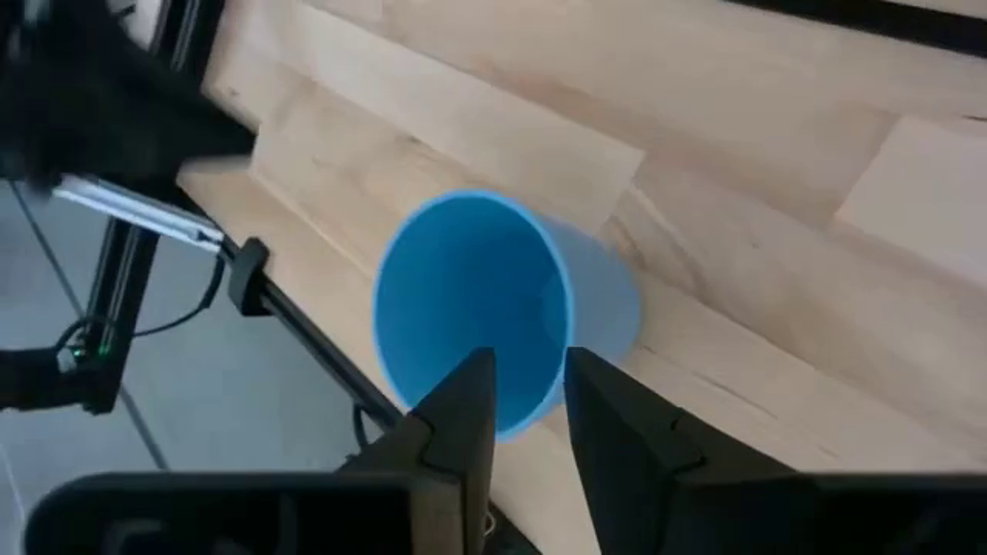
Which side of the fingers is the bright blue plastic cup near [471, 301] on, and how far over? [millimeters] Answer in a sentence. Lining my fingers up with the bright blue plastic cup near [471, 301] takes a sideways move of 19 mm left.
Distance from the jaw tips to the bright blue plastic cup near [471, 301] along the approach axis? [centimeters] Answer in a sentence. In the gripper's forward direction, the gap from the tips to the bright blue plastic cup near [471, 301] measures 9.6 cm.
